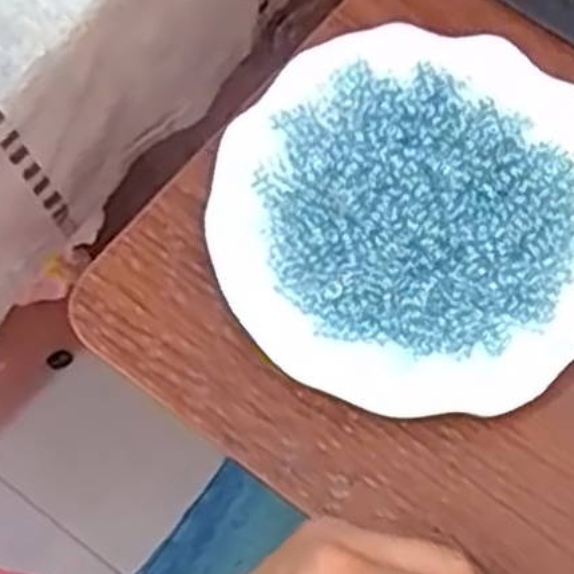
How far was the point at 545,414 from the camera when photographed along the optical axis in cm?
39.9

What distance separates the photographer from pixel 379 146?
430 millimetres

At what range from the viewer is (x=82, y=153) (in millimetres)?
596

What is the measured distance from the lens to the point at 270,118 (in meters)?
0.443

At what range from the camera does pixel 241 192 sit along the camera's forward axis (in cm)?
43.1

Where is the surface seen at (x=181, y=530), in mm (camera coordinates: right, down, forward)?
(-58, 135, 521)

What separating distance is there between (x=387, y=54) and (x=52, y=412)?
0.640 m

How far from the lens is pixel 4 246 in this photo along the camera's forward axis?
1.934 ft

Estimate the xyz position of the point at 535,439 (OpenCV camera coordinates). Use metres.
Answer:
(0.109, 0.067, 0.396)

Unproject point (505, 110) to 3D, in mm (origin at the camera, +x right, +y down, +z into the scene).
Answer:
(103, -83, 439)

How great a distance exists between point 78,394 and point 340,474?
0.611 meters

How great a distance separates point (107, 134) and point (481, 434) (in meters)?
0.322

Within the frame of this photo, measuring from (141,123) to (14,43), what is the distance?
115 mm

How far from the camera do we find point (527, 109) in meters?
0.436

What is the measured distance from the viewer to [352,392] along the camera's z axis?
1.293 ft

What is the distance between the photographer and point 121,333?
1.433 feet
